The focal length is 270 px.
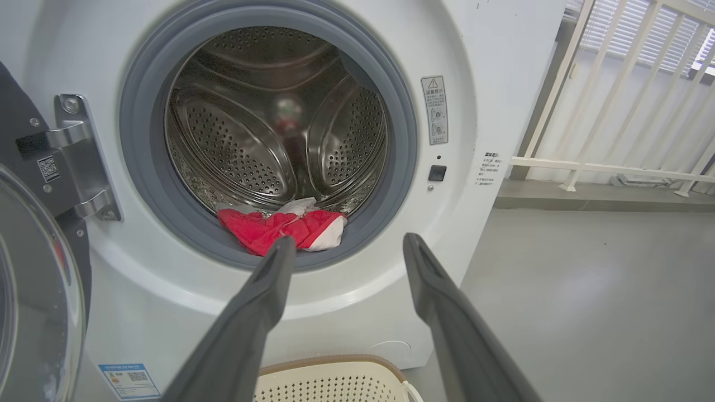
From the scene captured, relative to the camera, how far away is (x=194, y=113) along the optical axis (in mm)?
609

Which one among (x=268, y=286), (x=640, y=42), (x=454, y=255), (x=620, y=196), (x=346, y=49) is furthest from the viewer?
(x=620, y=196)

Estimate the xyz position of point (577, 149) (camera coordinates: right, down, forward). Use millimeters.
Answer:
(1322, -398, 1592)

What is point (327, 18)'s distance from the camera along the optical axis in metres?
0.260

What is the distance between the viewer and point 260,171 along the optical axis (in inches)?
27.56

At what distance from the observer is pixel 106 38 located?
23.3 cm

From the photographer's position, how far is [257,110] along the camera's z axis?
620mm

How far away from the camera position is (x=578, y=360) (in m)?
0.685

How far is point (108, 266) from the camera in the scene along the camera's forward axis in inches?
12.78

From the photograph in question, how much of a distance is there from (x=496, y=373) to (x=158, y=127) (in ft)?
1.219

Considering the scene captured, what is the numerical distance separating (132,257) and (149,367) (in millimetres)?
213

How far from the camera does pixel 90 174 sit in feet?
0.903

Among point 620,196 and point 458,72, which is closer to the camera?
point 458,72

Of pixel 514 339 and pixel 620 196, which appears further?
pixel 620 196

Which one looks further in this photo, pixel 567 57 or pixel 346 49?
pixel 567 57

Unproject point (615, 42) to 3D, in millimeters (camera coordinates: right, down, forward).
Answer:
(1296, -877, 1277)

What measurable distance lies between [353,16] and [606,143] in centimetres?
198.0

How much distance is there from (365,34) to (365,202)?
0.222 m

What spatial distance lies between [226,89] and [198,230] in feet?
1.280

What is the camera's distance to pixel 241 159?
0.679 metres

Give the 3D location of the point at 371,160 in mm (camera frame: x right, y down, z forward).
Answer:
(37, -148, 730)

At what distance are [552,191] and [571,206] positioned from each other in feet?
0.429

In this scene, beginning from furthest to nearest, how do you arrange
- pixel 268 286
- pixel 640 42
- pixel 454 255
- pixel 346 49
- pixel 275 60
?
1. pixel 640 42
2. pixel 275 60
3. pixel 454 255
4. pixel 346 49
5. pixel 268 286
